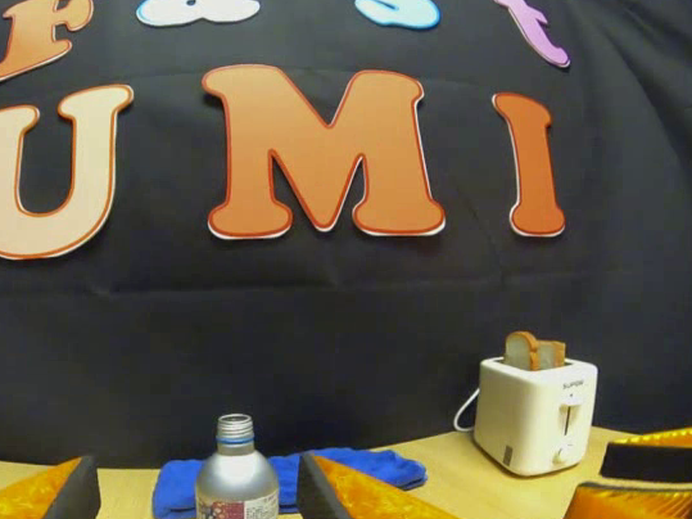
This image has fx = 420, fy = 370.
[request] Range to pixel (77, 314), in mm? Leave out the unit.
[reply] 491
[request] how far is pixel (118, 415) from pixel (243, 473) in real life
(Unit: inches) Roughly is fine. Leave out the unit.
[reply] 15
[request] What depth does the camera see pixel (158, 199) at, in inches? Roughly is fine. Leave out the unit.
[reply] 22
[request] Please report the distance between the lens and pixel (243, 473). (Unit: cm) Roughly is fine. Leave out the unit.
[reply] 24
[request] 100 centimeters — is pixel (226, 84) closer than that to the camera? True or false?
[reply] True
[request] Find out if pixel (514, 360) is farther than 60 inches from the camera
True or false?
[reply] False
